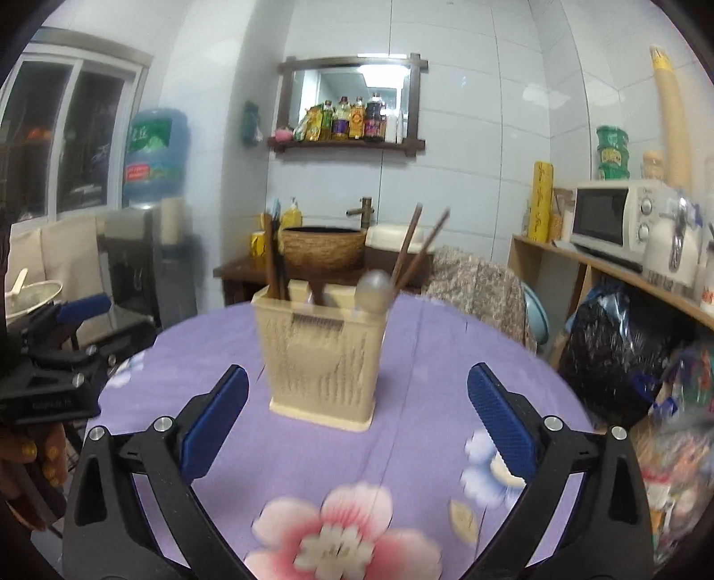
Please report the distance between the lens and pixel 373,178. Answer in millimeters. 1243 millimeters or so.
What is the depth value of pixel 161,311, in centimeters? 87.7 centimeters from the camera.
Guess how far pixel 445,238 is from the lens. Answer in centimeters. Its depth is about 127.6 centimeters.
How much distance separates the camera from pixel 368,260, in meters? Roughly 0.914 meters from the viewpoint.
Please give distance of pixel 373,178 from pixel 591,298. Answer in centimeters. They're about 105.1 centimeters apart.
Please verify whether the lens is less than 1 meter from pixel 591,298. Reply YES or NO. YES.
